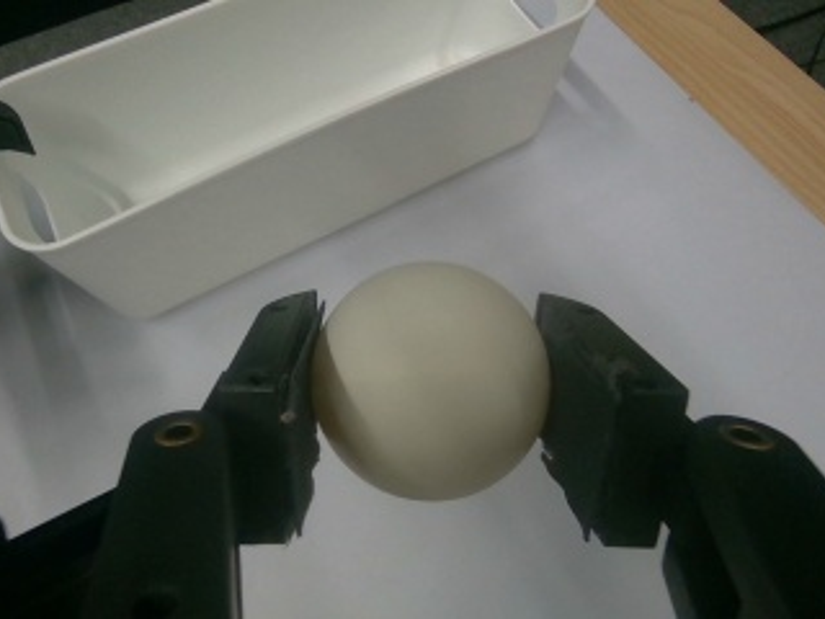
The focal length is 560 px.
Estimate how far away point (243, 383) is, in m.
0.08
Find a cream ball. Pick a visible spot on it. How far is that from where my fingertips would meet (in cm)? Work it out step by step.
Where the fingertips would meet: pixel (414, 341), depth ≈ 11.2 cm
Cream ball: pixel (431, 377), depth ≈ 8.5 cm
Forward = object depth − fingertip depth = 8.5 − 11.2 = -2.7 cm
Right of the fingertips ≈ 0.0 cm
Down from the fingertips ≈ 0.4 cm
Distance = √(forward² + right² + down²) = √((-2.7)² + 0.0² + 0.4²) = 2.7 cm
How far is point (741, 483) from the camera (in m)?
0.06
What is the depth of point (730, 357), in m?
0.28
